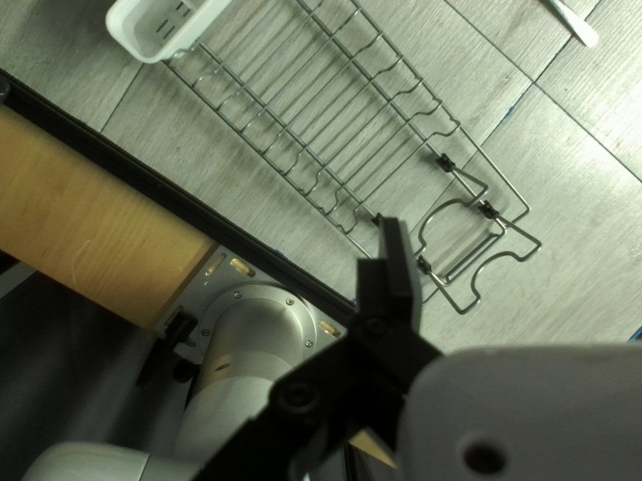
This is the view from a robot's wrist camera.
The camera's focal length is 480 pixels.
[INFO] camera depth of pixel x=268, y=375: 37.0 cm
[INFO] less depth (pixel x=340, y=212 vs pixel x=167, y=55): pixel x=167, y=55
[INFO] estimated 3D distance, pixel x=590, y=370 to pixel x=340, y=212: 42.7 cm
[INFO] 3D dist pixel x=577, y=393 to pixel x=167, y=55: 38.1 cm
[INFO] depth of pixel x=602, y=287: 54.1 cm
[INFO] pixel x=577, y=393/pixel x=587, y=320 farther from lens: pixel x=587, y=320
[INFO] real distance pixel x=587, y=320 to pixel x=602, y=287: 4.3 cm
